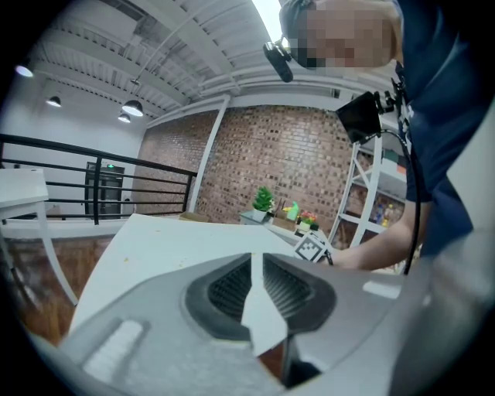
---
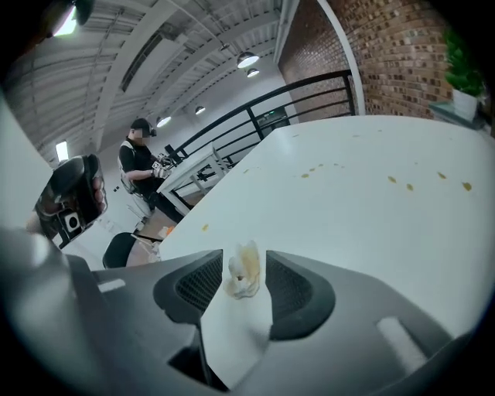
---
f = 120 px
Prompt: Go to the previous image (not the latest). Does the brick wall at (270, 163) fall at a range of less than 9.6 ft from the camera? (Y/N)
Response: Y

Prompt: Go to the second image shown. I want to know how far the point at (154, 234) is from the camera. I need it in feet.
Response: It's roughly 7.0 ft from the lens.

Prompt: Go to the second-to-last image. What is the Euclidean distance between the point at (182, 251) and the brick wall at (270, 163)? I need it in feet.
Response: Straight line: 4.8 ft.

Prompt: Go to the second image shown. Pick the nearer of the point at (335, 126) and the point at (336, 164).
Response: The point at (336, 164) is the nearer one.

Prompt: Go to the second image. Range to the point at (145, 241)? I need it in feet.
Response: It's about 2.6 ft away.

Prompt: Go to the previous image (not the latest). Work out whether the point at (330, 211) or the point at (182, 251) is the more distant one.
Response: The point at (330, 211) sits farther back.

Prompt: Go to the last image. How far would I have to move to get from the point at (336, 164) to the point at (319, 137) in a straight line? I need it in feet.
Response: They're about 0.4 ft apart.

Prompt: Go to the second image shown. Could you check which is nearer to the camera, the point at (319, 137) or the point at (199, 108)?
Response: the point at (319, 137)

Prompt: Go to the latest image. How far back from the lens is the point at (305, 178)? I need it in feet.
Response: Approximately 0.6 ft.

